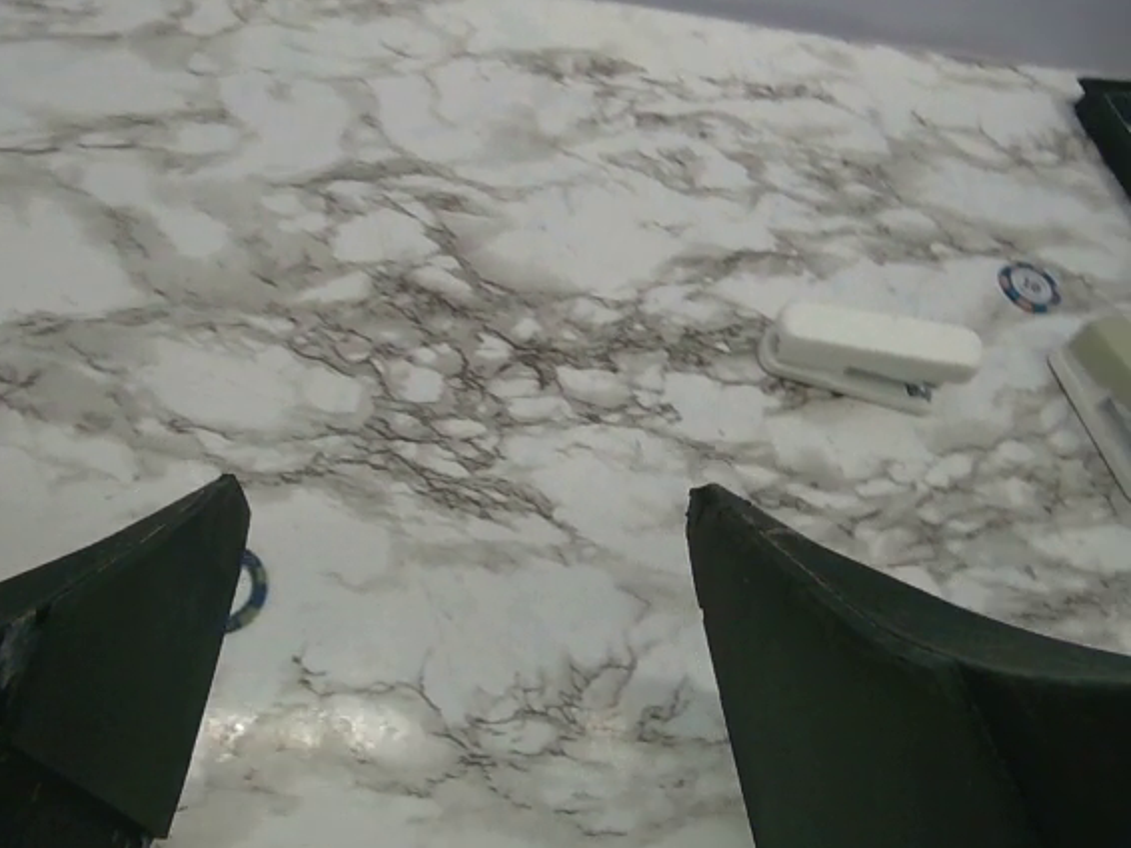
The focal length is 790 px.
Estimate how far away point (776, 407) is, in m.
0.426
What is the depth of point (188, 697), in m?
0.122
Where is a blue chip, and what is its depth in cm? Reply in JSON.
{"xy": [1032, 287], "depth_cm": 49.9}
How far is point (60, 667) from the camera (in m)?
0.087
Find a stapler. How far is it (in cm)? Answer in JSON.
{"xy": [888, 361], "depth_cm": 40.4}
